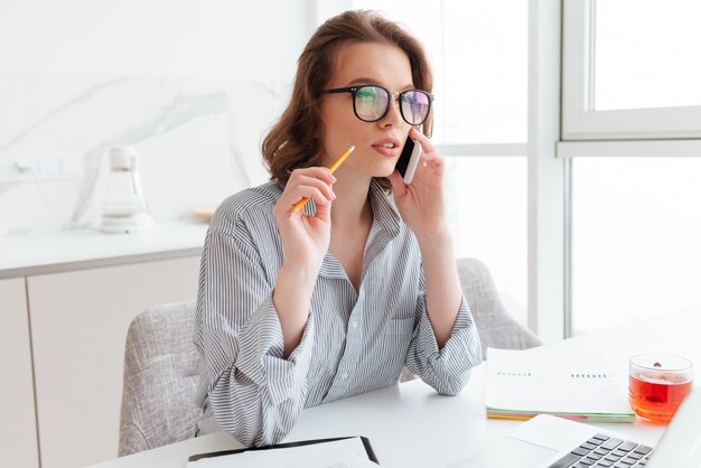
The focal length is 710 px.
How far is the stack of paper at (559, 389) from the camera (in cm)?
119.4
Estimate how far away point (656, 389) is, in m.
1.063
